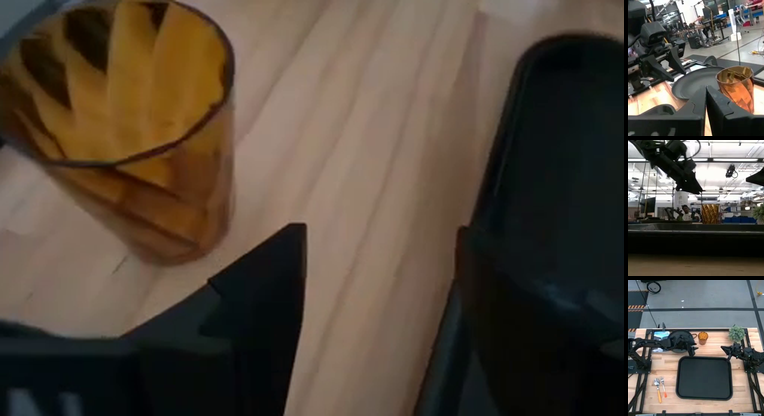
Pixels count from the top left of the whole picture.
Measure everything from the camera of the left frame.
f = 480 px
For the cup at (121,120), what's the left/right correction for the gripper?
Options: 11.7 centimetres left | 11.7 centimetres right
11.7 centimetres left
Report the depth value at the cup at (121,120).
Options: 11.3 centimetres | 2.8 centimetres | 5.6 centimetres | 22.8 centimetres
22.8 centimetres
